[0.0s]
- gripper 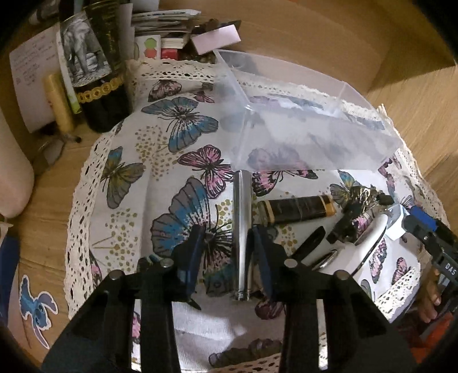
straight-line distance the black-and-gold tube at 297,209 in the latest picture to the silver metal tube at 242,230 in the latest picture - 54 millimeters
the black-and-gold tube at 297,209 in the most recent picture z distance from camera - 143 millimeters
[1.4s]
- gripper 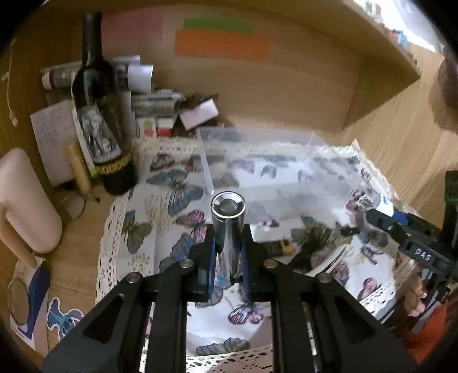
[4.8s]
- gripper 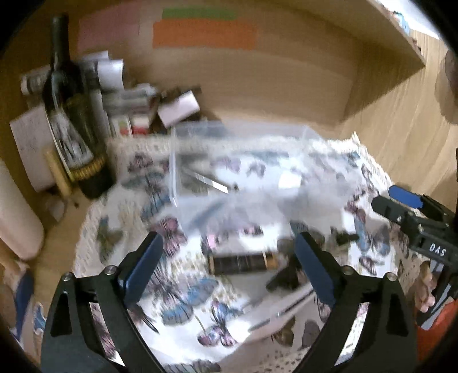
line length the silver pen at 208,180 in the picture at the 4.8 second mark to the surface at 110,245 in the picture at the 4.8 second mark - 173 millimeters
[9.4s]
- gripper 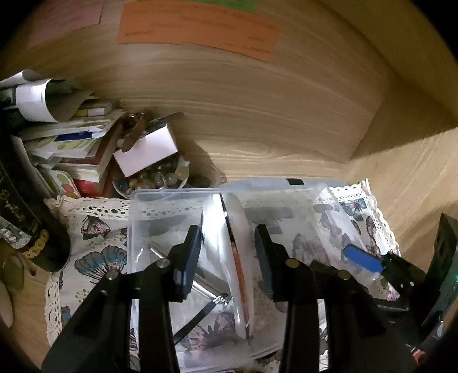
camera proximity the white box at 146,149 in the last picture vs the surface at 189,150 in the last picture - the white box at 146,149 in the last picture
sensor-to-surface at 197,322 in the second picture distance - 137 millimeters
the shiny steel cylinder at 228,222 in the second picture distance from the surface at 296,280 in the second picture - 41 millimeters
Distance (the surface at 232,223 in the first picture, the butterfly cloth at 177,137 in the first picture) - 104 millimeters
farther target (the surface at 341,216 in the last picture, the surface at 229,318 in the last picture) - the surface at 341,216 in the last picture
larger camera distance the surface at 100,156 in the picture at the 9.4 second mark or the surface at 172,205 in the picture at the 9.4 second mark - the surface at 172,205 in the picture at the 9.4 second mark
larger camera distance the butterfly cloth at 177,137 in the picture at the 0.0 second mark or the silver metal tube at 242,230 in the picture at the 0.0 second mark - the butterfly cloth
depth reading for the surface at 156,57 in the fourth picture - 162 millimeters
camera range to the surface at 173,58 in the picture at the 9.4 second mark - 170 millimeters
